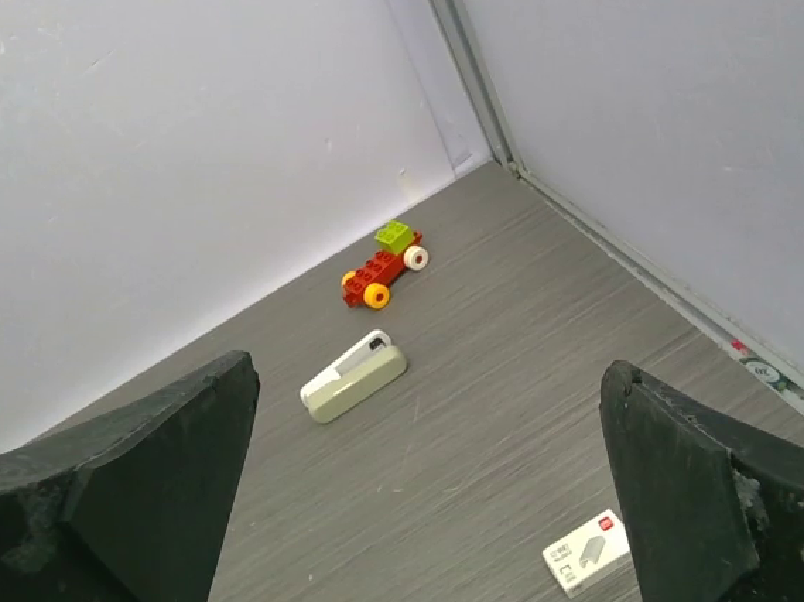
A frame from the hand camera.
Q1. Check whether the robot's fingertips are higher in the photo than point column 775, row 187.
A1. nope

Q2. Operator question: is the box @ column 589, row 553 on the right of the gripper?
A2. yep

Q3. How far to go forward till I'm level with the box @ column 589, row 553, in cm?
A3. ~4 centimetres

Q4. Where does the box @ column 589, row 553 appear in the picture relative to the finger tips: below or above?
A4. below

